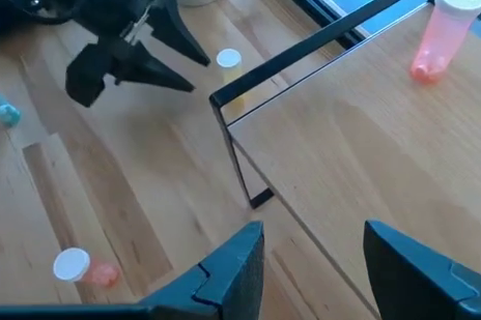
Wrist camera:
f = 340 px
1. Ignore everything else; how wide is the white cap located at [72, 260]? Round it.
~0.03m
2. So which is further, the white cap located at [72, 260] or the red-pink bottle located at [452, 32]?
the white cap
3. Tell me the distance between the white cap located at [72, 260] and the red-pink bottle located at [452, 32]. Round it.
~0.33m
